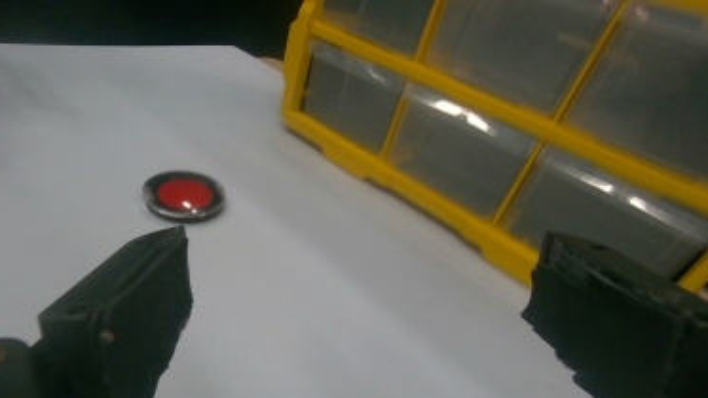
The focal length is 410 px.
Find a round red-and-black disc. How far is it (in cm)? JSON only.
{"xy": [183, 194], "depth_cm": 31.7}
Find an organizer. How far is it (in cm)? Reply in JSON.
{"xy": [524, 110], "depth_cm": 30.8}
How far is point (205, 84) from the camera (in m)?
0.53
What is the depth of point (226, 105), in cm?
49.4
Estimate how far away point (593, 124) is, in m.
0.28
